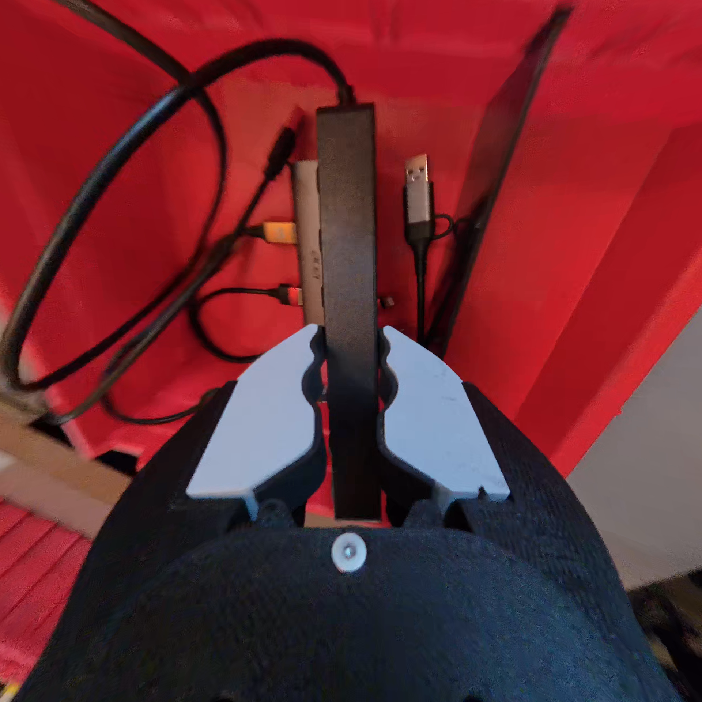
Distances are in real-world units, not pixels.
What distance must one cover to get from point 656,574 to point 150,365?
1.621 feet

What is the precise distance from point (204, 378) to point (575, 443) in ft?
0.841

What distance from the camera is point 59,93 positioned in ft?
0.409

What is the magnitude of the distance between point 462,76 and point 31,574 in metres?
0.564

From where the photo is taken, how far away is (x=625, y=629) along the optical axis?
0.045m

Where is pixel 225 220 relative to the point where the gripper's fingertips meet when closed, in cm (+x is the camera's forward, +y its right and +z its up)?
(4.4, -8.0, 7.4)

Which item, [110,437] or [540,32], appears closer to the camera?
[540,32]

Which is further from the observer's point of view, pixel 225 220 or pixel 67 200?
pixel 225 220

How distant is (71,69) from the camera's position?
0.126 m

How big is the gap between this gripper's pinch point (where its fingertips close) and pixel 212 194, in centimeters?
12.7

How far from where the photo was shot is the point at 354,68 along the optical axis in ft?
0.390

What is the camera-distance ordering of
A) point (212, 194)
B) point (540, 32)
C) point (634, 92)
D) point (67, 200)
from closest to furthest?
point (540, 32), point (634, 92), point (67, 200), point (212, 194)

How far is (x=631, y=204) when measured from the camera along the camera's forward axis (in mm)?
150

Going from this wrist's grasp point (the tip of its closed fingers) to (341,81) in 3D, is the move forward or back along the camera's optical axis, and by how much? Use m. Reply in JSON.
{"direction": "back", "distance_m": 0.025}

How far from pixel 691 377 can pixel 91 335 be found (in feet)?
1.193

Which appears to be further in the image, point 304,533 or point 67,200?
point 67,200

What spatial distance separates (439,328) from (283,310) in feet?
0.373

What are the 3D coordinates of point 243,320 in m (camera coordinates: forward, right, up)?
(0.224, -0.082, 0.023)

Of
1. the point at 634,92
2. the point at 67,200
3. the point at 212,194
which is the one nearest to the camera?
the point at 634,92

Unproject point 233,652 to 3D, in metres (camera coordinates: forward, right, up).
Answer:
(0.040, -0.016, -0.041)

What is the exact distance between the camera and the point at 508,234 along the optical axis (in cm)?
16.5

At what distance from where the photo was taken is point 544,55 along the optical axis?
80mm

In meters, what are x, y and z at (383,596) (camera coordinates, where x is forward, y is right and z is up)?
(0.045, 0.005, -0.037)

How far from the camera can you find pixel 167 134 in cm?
16.8

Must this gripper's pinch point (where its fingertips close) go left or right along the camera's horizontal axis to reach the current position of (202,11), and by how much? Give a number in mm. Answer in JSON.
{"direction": "left", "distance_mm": 48}

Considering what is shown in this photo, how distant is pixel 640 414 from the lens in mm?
209

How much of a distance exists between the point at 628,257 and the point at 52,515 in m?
0.576
